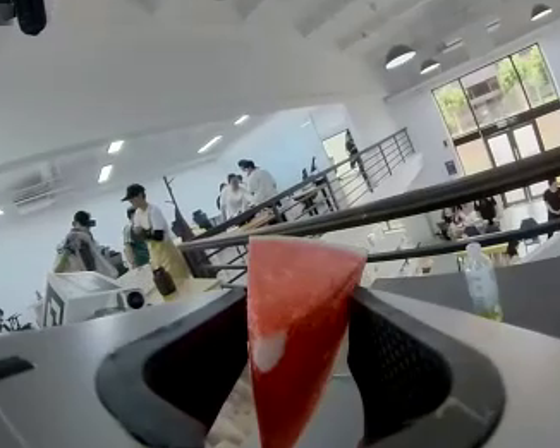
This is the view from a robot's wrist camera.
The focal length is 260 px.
**Question:** Tell me the distance from the camera to the point at (x=157, y=14). Answer in feet. Return JSON.
**Answer:** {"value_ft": 7.2}

**Question:** Tell me the distance from the camera to the slice @ (x=292, y=330). Answer in feet. Return JSON.
**Answer:** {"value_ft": 0.3}

**Question:** Tell me the distance from the camera to the point at (x=337, y=337). Answer in feet. Return JSON.
**Answer:** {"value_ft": 0.3}

**Question:** Tell me the distance from the camera to the point at (x=296, y=224). Answer in feet. Return JSON.
**Answer:** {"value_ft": 4.2}

**Question:** Tell me the distance from the camera to the point at (x=205, y=241). Answer in feet. Return JSON.
**Answer:** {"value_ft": 6.7}

